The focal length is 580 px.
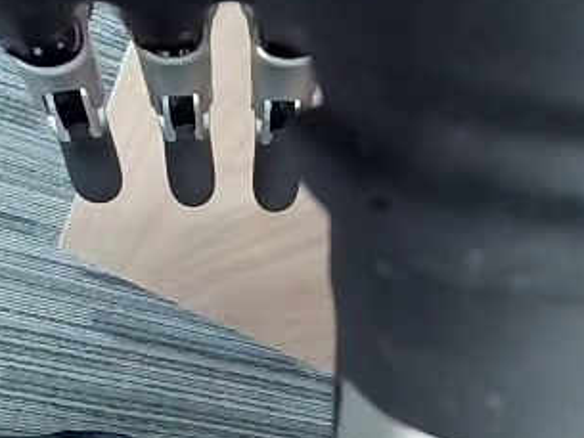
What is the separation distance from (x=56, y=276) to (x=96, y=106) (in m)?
0.47

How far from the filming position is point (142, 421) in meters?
0.58

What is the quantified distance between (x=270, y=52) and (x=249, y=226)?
222 mm

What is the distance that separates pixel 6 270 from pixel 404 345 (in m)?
0.60

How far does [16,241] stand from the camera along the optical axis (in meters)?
0.58

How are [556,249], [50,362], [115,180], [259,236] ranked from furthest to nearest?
[50,362] > [259,236] > [115,180] > [556,249]

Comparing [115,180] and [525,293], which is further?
[115,180]

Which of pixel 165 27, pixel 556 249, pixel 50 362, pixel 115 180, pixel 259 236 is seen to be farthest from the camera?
pixel 50 362

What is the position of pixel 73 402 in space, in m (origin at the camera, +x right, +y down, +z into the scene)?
(-0.222, 0.186, 0.558)

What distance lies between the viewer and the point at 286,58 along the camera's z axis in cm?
13.9

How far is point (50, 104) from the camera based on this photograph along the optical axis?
0.15m

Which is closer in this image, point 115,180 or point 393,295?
point 393,295

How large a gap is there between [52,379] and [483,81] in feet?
1.96

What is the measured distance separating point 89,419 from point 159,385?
0.08m

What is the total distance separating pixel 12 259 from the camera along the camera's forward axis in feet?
1.87

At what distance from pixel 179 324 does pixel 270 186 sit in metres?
0.48

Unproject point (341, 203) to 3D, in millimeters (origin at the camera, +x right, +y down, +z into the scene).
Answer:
(4, -1, 48)

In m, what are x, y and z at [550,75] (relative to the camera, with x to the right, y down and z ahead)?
(0.016, -0.009, 0.040)

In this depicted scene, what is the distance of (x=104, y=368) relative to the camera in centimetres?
58.2

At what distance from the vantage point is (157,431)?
23.21 inches

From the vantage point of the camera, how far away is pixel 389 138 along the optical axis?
44mm

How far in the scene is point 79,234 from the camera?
48.6cm

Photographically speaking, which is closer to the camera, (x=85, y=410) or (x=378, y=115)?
(x=378, y=115)
